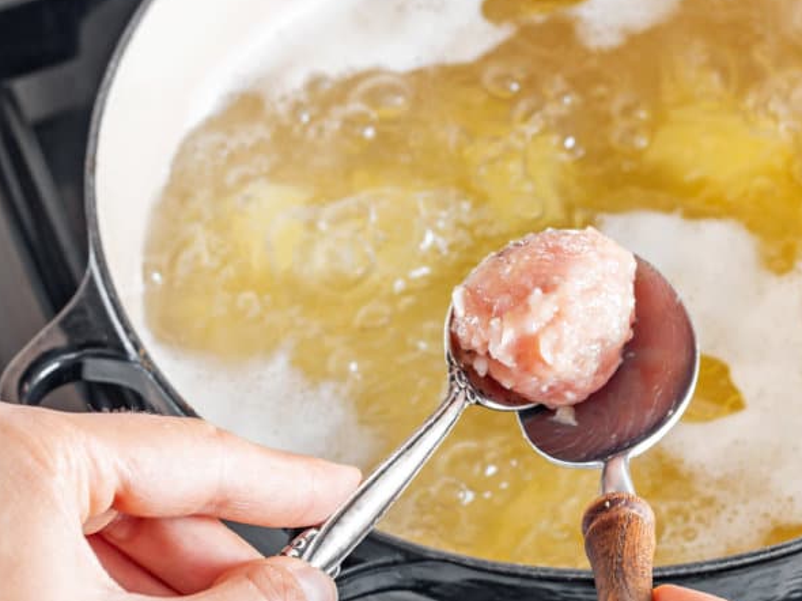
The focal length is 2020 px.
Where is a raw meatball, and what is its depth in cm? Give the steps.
Pixel: (548, 314)
Opposite edges: (468, 363), (636, 260)
Span in pixels = √((636 − 468)² + (363 − 260)²) = 197 px
True span ≈ 4.0 cm
Depth = focal length × true span ÷ span in pixels = 2020 × 4.0 ÷ 197 = 41.0 cm
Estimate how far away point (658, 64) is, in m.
0.53
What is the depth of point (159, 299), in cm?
49.9
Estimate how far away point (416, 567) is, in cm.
38.6
